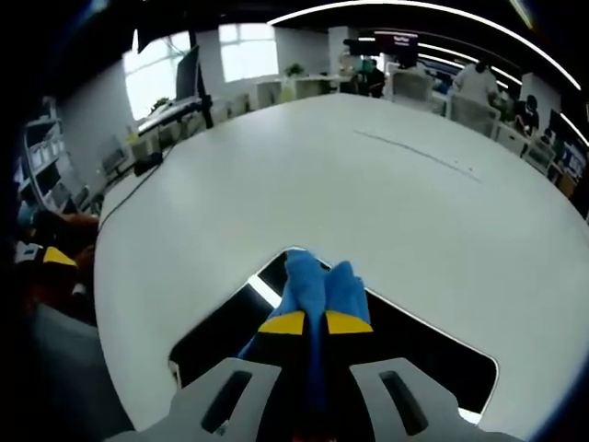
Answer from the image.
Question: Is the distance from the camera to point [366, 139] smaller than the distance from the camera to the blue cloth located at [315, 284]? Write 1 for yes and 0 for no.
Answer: 0

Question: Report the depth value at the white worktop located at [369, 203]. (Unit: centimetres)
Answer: About 21.3cm from the camera.

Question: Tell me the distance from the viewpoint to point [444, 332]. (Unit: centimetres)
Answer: Around 10.1cm.

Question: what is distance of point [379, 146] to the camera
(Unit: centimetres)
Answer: 32.6cm from the camera.

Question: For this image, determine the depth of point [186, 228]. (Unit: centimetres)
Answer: I'd say 20.5cm.

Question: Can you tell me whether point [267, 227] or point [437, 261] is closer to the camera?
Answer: Pretty sure it's point [437, 261].

